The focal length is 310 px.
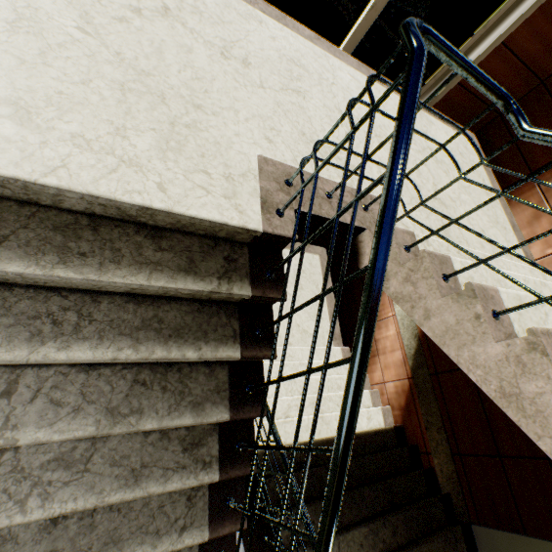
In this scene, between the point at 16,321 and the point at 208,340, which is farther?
the point at 208,340

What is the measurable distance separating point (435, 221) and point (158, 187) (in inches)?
88.9

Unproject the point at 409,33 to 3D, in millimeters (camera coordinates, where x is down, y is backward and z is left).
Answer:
(-818, -1019, -454)

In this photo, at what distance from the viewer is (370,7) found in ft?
9.48

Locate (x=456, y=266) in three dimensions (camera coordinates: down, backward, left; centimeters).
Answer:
(-6, -180, -107)

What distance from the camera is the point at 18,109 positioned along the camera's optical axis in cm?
128

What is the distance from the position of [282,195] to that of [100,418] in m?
1.43

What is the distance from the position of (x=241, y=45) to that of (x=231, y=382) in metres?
2.32

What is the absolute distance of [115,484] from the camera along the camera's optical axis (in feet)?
4.99

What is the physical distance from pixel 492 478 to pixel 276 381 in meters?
3.76

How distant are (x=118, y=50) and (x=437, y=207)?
2604 millimetres

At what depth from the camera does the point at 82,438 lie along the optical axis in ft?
4.60

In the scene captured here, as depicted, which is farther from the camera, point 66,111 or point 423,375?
point 423,375

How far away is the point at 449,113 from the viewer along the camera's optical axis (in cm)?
391

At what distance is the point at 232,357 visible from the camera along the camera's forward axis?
5.46 ft

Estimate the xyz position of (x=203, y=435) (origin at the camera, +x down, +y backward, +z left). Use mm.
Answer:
(884, -1778, 396)

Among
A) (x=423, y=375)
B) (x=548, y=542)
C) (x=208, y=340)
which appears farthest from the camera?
(x=423, y=375)

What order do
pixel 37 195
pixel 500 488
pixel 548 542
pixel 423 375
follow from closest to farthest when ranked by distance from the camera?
pixel 37 195 < pixel 548 542 < pixel 500 488 < pixel 423 375

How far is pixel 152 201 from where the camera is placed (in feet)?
4.61

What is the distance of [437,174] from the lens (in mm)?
3061

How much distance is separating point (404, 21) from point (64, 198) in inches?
57.5

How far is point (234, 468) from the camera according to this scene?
1.79 m
